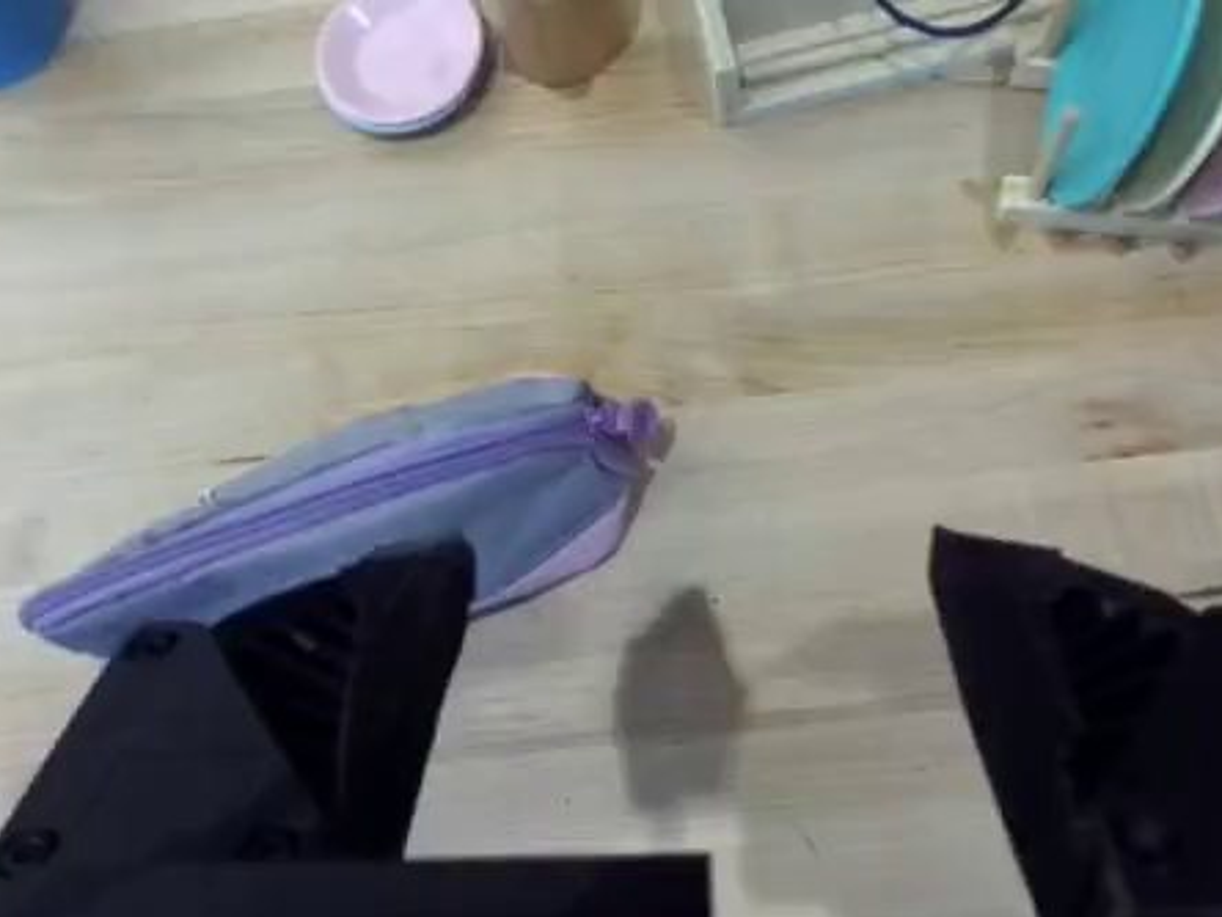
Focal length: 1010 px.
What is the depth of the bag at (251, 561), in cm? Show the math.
Physical span ≈ 24.0 cm
Edges: (20, 622), (665, 453)
Apparent span = sqrt((665 - 20)^2 + (622 - 453)^2) = 667 px
Distance from the camera = focal length * physical span / apparent span = 1010 * 24.0 / 667 = 36.3 cm
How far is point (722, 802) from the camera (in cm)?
39.1
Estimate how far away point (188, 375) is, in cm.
45.1
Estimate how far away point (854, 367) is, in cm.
43.0
